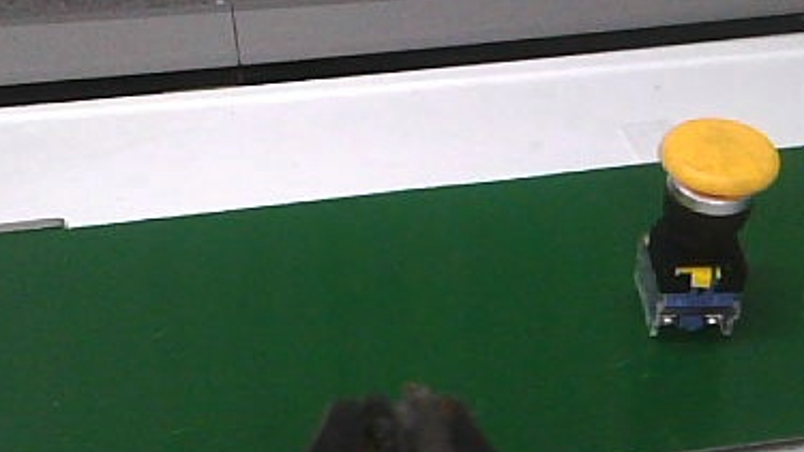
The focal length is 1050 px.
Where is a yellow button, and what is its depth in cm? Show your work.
Pixel: (712, 155)
Opposite edges: (660, 151), (780, 164)
Span in pixels = sqrt((780 - 660)^2 + (164 - 151)^2) = 121 px
Physical span: about 3.8 cm
Depth = focal length * physical span / span in pixels = 1050 * 3.8 / 121 = 33.0 cm
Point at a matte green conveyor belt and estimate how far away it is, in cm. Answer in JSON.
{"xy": [82, 382], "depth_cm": 37.1}
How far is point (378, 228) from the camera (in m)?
0.432
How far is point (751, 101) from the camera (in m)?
0.616
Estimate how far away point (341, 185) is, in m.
0.561
